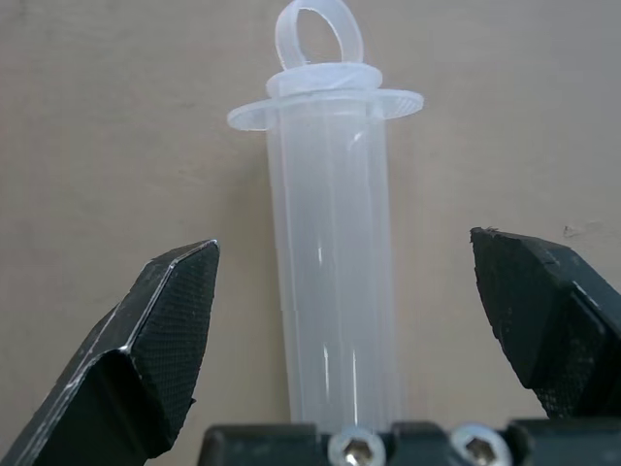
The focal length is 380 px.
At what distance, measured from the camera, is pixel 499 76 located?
0.429 ft

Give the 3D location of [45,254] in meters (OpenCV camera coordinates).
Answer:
(-0.098, 0.008, 0.143)

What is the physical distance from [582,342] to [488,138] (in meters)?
0.089

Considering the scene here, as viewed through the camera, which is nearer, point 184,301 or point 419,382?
point 184,301

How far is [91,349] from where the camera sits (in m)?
0.060

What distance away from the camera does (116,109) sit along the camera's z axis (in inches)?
5.47

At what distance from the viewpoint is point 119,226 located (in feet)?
0.462

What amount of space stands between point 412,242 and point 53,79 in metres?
0.144

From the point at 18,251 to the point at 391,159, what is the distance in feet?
0.472

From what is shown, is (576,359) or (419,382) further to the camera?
(419,382)

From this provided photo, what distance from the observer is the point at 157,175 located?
139 millimetres

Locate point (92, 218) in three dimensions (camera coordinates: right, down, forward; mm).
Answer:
(-78, -6, 141)

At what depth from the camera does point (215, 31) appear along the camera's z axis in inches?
5.32

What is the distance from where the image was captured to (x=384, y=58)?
0.431 ft

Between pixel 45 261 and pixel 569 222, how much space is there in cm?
19.3

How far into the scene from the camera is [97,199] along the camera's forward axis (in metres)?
0.141

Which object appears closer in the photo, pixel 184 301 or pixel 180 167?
pixel 184 301
